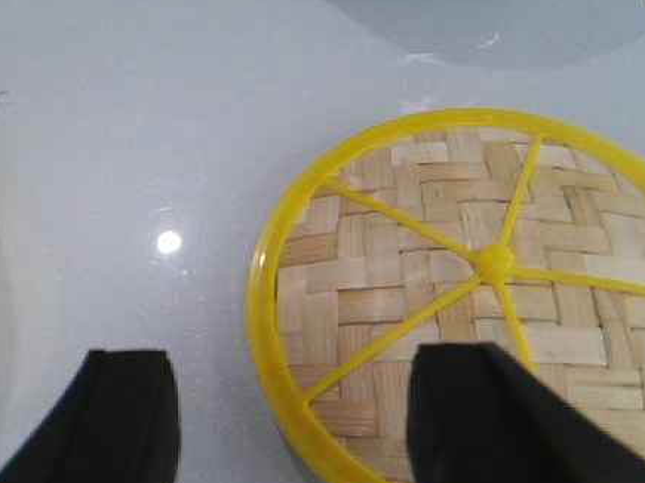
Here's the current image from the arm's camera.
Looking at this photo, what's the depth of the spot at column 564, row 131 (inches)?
15.5 inches.
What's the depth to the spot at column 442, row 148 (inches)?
15.1 inches.
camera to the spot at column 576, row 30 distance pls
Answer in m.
0.458 meters.
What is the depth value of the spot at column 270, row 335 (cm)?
34.0 centimeters.
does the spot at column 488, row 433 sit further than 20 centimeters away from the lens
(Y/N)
N.
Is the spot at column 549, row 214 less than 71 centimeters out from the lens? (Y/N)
Y.
